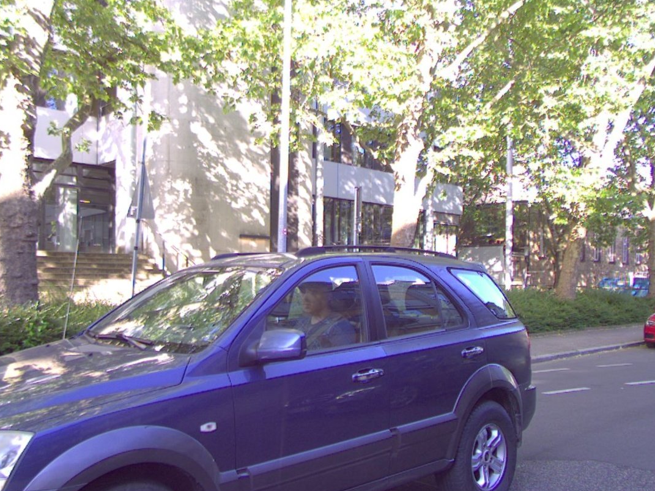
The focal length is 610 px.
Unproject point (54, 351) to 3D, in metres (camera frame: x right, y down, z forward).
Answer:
(-1.39, 0.51, 2.94)

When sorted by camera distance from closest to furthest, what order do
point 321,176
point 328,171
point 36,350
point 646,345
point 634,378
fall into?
point 36,350, point 634,378, point 646,345, point 321,176, point 328,171

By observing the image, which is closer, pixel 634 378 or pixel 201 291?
pixel 201 291

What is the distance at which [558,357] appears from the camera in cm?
1365

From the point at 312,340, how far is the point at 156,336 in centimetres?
106

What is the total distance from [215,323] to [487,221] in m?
40.9

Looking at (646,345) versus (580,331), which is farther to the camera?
(580,331)

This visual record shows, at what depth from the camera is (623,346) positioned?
16.3m

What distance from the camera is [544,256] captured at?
5181 cm

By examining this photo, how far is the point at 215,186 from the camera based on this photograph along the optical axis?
19.5m

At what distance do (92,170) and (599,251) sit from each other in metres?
48.5

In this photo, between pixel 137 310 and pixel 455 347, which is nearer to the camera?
pixel 137 310

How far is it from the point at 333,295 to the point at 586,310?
59.3ft

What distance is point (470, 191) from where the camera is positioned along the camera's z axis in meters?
45.9

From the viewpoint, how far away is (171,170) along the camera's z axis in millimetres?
18783

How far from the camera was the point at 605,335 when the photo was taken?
58.1ft

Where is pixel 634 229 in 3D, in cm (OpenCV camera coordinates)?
(2492, -117, 5276)

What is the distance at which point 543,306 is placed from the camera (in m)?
18.6

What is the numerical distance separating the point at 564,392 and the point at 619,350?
23.5 feet

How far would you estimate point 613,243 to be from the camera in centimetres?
6184

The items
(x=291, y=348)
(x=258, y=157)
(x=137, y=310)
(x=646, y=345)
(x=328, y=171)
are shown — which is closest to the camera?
(x=137, y=310)

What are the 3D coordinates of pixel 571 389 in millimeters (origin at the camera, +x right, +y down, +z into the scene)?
(3498, 2015, 9093)

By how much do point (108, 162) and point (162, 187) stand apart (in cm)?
443
